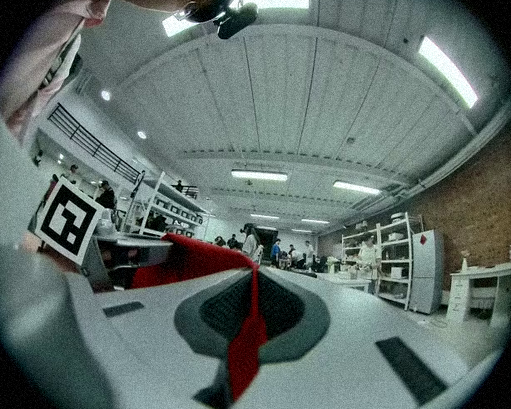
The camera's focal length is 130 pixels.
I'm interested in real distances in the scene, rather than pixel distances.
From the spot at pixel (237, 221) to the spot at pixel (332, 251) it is 4.28 m.
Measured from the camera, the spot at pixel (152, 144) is 2.44 m away.
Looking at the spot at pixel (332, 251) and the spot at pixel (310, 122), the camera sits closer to the spot at pixel (310, 122).
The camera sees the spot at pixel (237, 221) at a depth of 5.54 m.
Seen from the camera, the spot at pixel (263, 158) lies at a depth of 2.38 m.
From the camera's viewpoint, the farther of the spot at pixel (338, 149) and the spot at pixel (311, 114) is the spot at pixel (338, 149).
